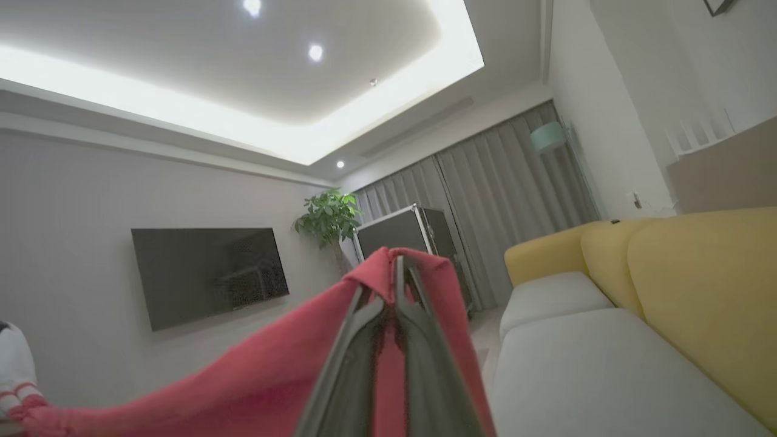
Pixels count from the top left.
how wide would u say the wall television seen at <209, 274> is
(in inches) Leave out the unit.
27.4
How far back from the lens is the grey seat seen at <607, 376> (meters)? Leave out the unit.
0.772
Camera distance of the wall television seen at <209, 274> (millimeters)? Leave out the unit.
2335
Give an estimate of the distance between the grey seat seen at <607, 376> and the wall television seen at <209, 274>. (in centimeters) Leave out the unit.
253.2
